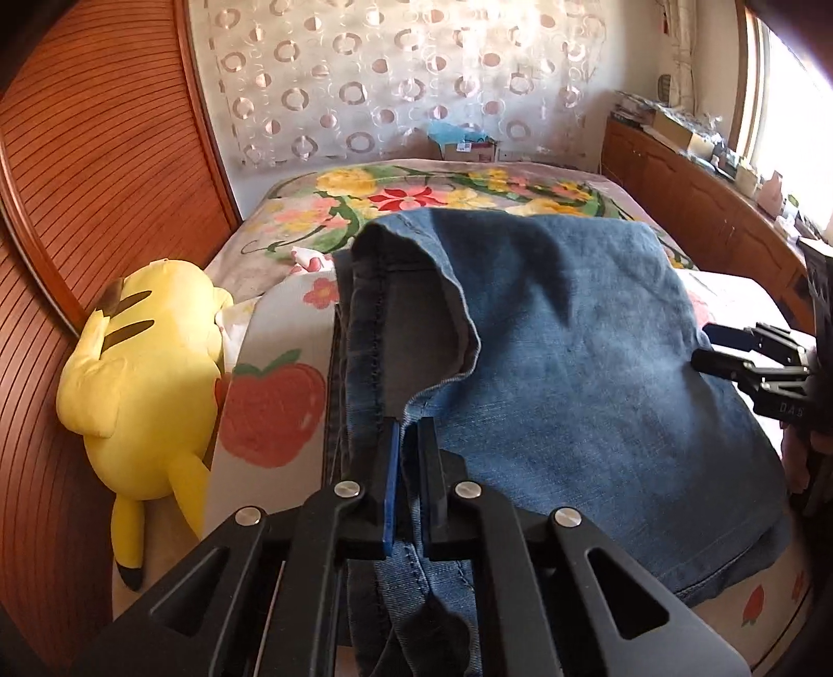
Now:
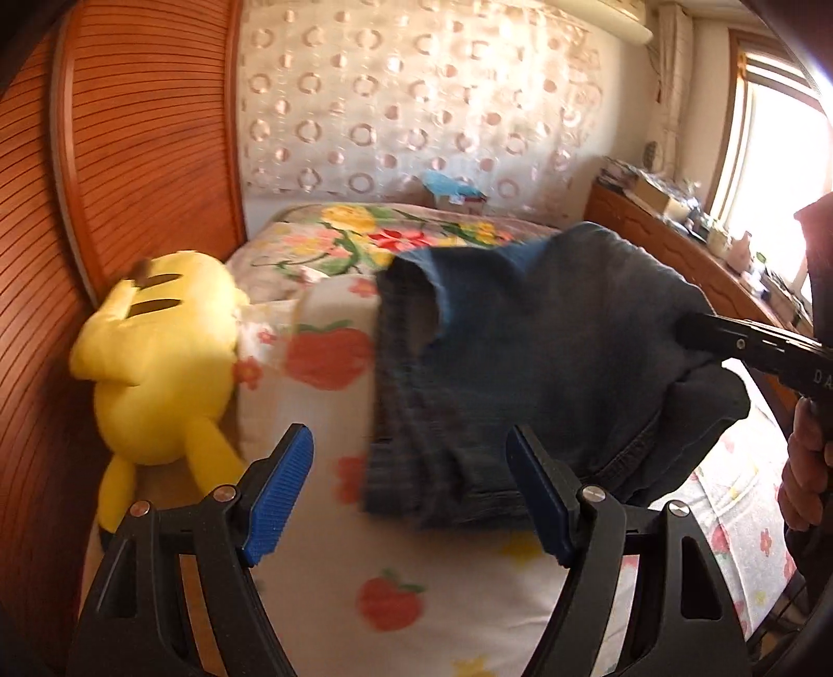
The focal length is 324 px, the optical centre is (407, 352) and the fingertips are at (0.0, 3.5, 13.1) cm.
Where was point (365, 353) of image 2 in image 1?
[316, 404]
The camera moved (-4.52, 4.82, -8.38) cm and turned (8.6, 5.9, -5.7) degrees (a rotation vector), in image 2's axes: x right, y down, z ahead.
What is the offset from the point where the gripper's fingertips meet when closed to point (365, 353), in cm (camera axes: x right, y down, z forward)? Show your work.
Same point in image 1: (316, 404)
Lens distortion: small
Without the rotation = (316, 404) rotated by (-8.6, -5.9, 5.7) degrees = (267, 447)
Parallax in x = 267 - 365 = -98 px
Pixels from centre = 267 - 407 = -140 px
Depth = (focal length * move right - pixels from centre * move ahead) / parallax = (324 * (-4.52) - (-140) * (-8.38)) / (-98) = (-1464.48 - 1173.2) / (-98) = -2637.68 / (-98) = 26.9 cm
Right of the camera = (x - centre x) * depth / focal length = (365 - 407) * 26.9 / 324 = -3.5 cm
Down from the camera = (y - centre y) * depth / focal length = (353 - 352) * 26.9 / 324 = 0.1 cm
Offset = (right, down, depth) - fingertips = (-3.5, 0.1, 26.9) - (0.0, 3.5, 13.1) = (-3.5, -3.4, 13.8) cm
Between the fingers? no
